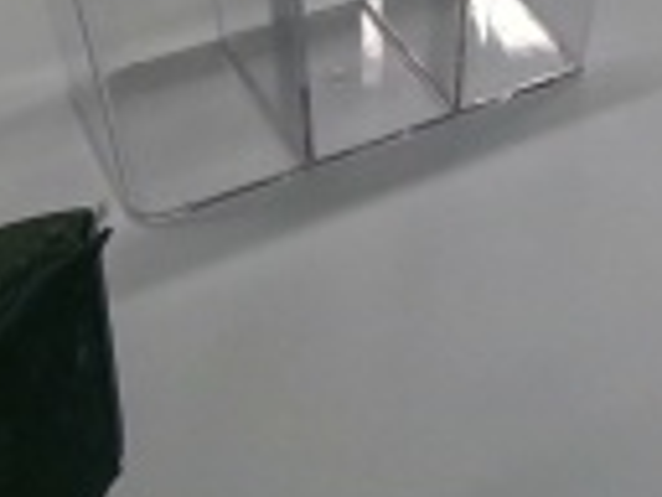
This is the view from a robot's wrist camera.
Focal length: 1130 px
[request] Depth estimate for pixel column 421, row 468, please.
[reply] I'd say 22 centimeters.
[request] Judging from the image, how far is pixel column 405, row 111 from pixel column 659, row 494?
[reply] The distance is about 11 centimeters.
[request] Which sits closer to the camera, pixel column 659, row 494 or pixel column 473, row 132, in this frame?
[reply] It looks like pixel column 659, row 494 is nearer.
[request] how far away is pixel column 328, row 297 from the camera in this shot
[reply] Pixel column 328, row 297 sits about 25 centimeters away.
